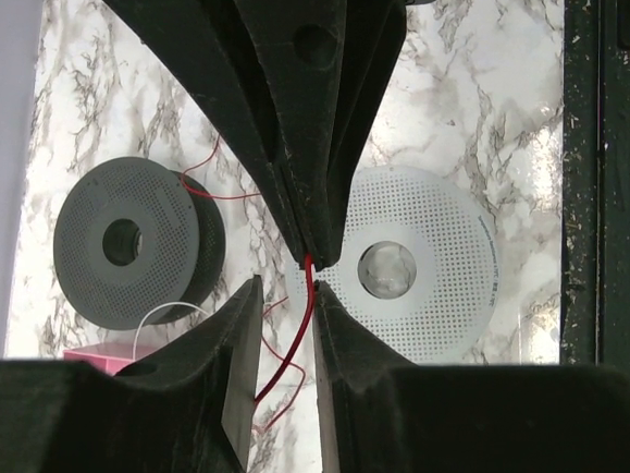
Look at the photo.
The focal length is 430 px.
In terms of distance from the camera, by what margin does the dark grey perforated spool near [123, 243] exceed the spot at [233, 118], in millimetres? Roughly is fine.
424

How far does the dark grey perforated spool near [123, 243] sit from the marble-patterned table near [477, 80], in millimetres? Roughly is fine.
452

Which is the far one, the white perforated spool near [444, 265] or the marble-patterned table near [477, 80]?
marble-patterned table

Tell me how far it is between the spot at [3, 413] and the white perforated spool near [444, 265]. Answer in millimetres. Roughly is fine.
387

